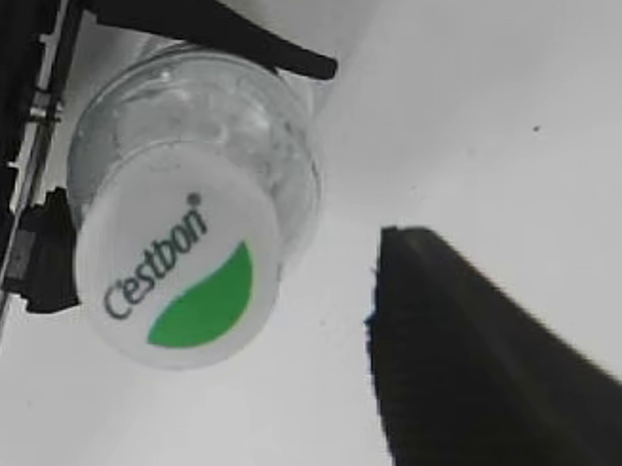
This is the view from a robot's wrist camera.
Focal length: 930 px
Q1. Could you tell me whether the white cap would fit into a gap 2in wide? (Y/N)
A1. Y

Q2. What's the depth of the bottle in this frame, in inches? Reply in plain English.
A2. Maybe 6in.

